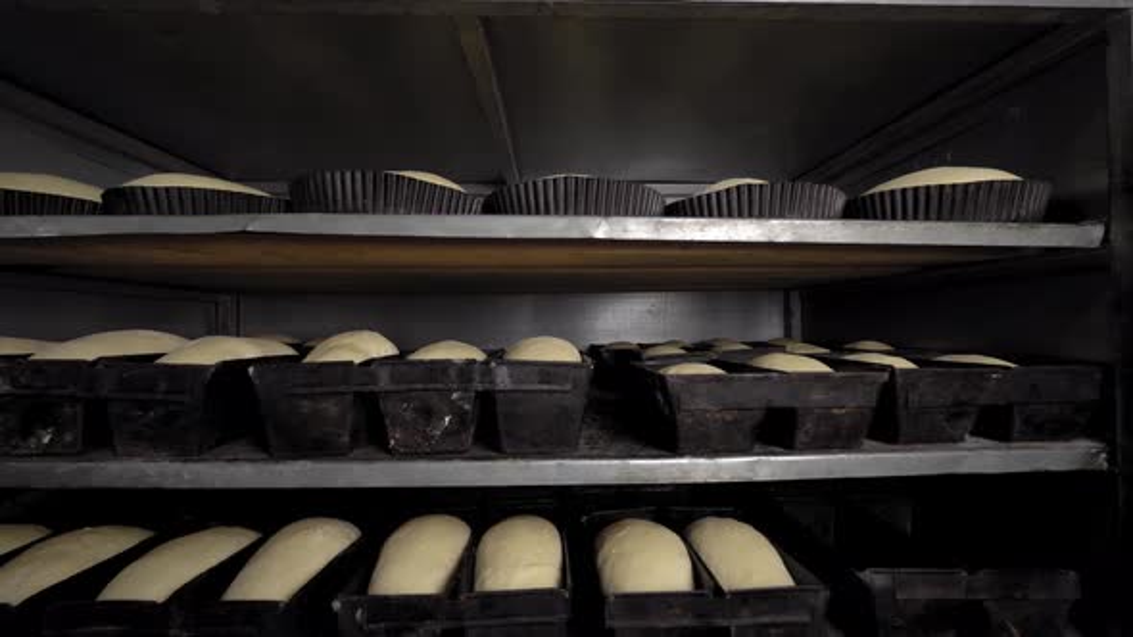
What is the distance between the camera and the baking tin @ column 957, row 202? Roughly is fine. Roughly 25 inches from the viewpoint.
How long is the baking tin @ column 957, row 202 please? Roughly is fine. It comes to about 9 inches.
